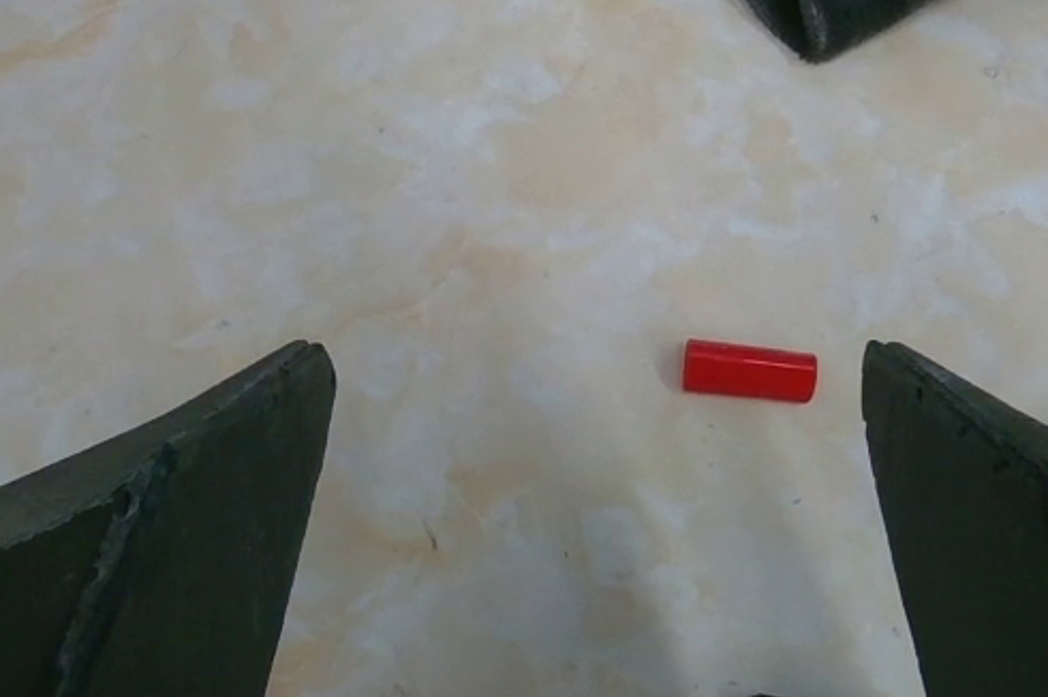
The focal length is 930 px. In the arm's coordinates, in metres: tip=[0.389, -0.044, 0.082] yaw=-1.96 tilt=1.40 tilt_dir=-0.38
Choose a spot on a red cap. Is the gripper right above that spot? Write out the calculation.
Red cap: pixel (732, 368)
Spot straight below the gripper: (607, 491)
Gap right in the image ≈ 0.029 m
Gap up in the image ≈ 0.027 m
Image right, in the arm's axes = (cos(yaw), sin(yaw)) = (cos(-1.96), sin(-1.96)) = (-0.379, -0.925)
Image up, in the arm's axes = (-sin(yaw), cos(yaw)) = (0.925, -0.379)
Move = gap right × image right + gap up × image up = 0.029 × (-0.379, -0.925) + 0.027 × (0.925, -0.379) = (0.014, -0.037) m
Target = tip + move = (0.389, -0.044) + (0.014, -0.037) = (0.403, -0.081) m
Distance to move = √(0.014² + (-0.037)²) = 0.040 m
Lined up (within 0.02 m)? 0.040 ≥ 0.02, so no
